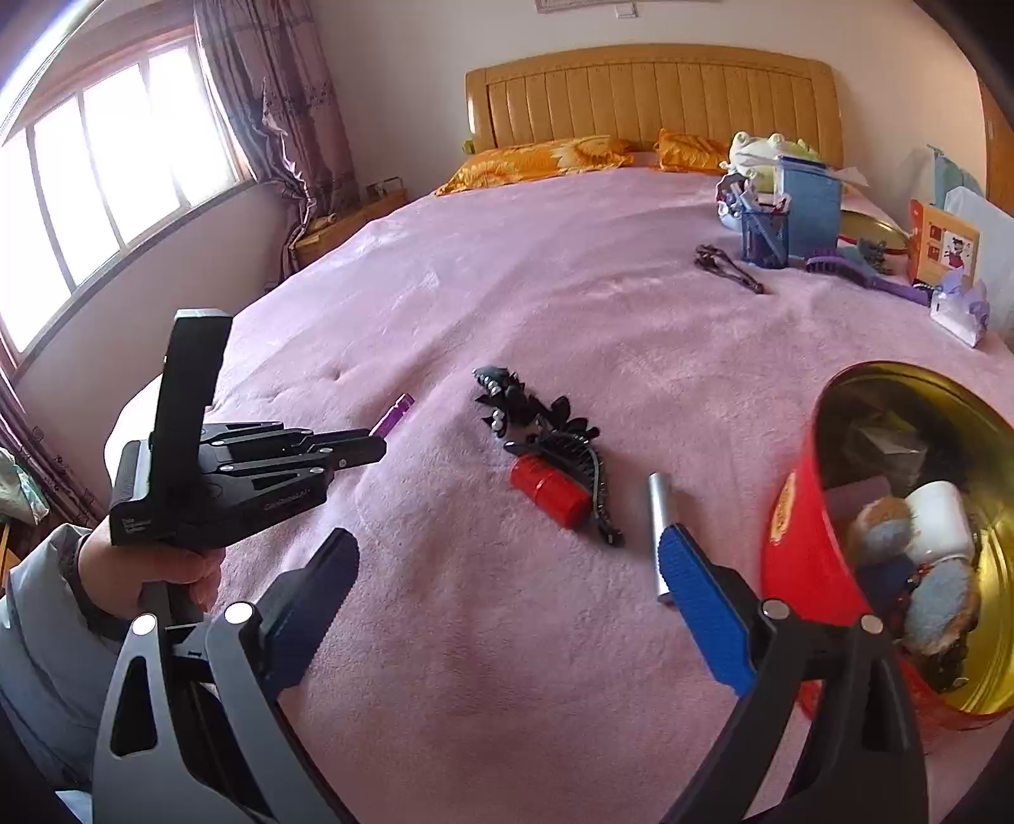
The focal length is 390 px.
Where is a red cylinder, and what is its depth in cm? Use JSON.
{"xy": [551, 490], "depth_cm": 23.0}
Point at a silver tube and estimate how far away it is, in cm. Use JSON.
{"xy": [663, 513], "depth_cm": 21.2}
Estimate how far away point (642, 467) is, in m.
0.25
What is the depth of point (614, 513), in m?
0.23
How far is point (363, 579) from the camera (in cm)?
21.2
